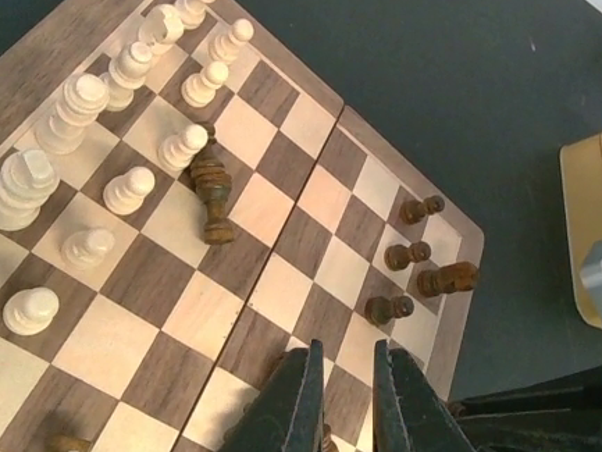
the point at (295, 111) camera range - 31 cm
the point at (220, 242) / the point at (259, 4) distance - 18 cm
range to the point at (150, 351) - 23 cm
